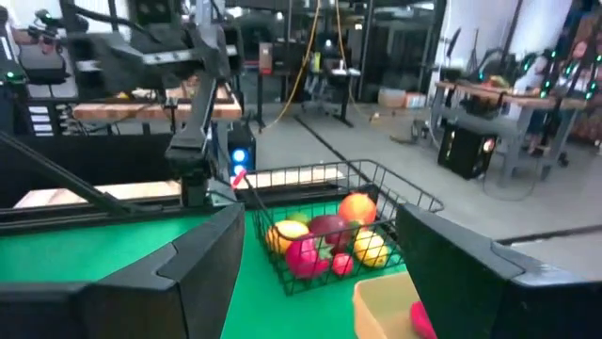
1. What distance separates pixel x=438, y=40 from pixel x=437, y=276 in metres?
Straight-line distance, pixel x=438, y=40 to pixel x=437, y=276: 5.3 m.
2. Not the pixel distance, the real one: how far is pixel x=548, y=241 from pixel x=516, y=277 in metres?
The straight-line distance between pixel x=548, y=241 and pixel x=516, y=277 is 2.8 m.
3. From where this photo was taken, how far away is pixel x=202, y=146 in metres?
The depth of pixel x=202, y=146 is 0.6 m.
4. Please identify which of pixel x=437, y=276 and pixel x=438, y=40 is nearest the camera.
Of pixel x=438, y=40 and pixel x=437, y=276, the one nearer the lens is pixel x=437, y=276.
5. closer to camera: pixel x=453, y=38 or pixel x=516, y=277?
Between pixel x=453, y=38 and pixel x=516, y=277, the lens is nearest to pixel x=516, y=277.
